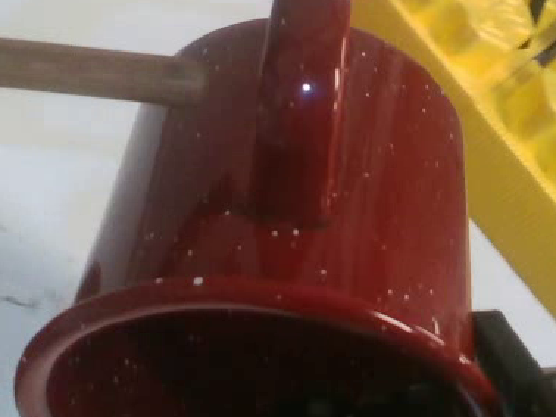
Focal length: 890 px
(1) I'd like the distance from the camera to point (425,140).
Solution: 7 in.
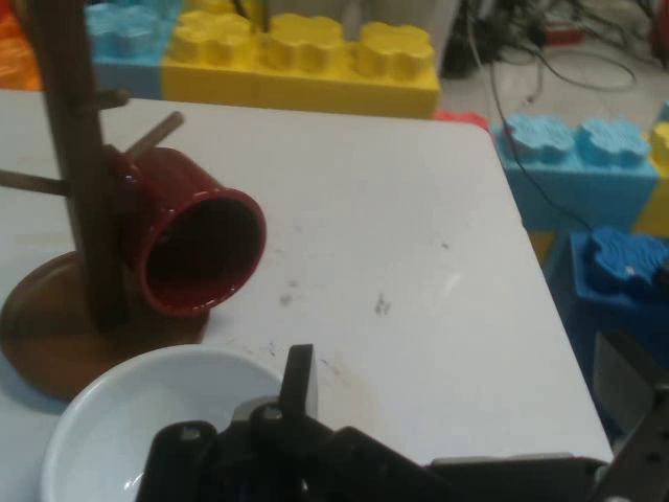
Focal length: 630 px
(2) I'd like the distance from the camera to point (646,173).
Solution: 45 in.
